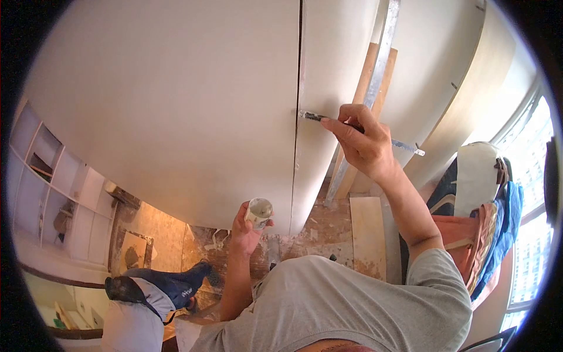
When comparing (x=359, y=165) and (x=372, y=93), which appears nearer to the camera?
(x=359, y=165)

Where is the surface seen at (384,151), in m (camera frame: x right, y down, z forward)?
(0.150, -0.045, 0.234)

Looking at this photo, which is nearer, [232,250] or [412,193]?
[412,193]

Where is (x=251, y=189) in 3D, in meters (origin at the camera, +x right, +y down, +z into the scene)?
(-0.262, 0.065, 1.518)

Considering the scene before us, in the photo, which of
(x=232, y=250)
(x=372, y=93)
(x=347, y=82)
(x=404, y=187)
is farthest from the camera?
(x=372, y=93)

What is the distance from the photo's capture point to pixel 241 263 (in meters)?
0.445

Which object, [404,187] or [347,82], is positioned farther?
[404,187]

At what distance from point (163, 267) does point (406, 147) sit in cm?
212.9

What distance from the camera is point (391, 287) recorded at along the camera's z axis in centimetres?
24.9

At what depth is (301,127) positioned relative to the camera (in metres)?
0.329

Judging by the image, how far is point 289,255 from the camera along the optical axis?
1543 millimetres

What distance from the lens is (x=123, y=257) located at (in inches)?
53.97

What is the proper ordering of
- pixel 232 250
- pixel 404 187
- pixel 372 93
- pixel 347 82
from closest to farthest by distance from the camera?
pixel 347 82 → pixel 404 187 → pixel 232 250 → pixel 372 93

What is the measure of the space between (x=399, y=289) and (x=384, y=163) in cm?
23.0

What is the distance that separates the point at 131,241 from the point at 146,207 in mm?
493

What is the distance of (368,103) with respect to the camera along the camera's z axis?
2.634ft

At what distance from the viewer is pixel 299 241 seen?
5.249ft

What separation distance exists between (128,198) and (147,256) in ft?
2.393

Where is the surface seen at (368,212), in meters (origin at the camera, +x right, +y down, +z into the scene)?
(0.855, 0.303, 1.647)

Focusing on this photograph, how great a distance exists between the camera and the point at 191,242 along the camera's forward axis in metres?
1.606

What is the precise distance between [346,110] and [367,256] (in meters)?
1.607

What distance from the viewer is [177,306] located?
695 millimetres

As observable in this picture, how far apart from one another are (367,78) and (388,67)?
140 millimetres
